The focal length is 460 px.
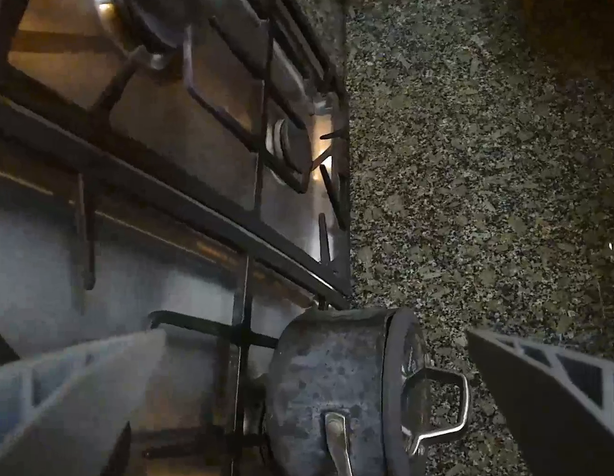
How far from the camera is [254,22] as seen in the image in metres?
0.421

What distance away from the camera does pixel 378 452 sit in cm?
30.9

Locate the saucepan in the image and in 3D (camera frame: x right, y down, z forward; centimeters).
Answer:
[326, 409], at (1.3, 12.2, 32.4)

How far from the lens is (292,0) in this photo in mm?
502

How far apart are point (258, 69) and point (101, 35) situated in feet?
0.585

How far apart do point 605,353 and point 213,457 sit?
44.3cm

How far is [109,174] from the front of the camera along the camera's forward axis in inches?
9.31

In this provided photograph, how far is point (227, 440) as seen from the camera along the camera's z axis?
318 mm

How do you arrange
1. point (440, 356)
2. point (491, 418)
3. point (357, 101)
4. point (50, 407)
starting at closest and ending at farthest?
point (50, 407), point (491, 418), point (440, 356), point (357, 101)

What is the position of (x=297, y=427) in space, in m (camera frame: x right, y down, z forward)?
(-0.007, 0.139, 0.333)

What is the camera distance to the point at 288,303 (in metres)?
0.431

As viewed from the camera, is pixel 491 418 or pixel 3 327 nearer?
pixel 3 327

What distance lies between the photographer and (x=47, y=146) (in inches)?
7.82

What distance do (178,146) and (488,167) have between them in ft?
1.494

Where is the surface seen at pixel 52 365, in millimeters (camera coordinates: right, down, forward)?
(-46, 23, 79)

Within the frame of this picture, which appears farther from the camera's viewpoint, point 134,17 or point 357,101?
point 357,101

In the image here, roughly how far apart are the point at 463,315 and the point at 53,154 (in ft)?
1.637

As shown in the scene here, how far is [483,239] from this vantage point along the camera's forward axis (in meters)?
0.585
